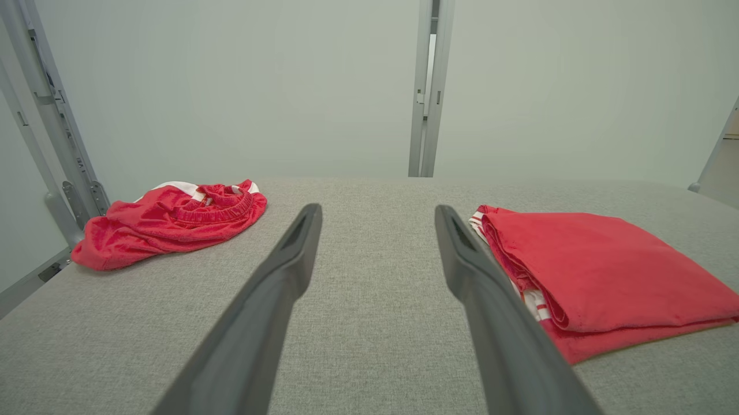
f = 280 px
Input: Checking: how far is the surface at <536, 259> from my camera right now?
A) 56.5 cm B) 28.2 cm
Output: B
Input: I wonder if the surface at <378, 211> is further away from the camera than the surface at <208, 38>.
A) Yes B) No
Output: B
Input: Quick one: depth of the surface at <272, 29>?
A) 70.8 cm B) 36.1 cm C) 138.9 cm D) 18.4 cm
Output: A
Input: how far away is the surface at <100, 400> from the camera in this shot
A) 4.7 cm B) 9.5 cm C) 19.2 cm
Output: C
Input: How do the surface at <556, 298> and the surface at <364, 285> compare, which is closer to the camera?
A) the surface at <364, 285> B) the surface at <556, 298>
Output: B
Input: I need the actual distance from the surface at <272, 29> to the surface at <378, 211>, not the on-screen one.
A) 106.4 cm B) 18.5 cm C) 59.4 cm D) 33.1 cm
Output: C
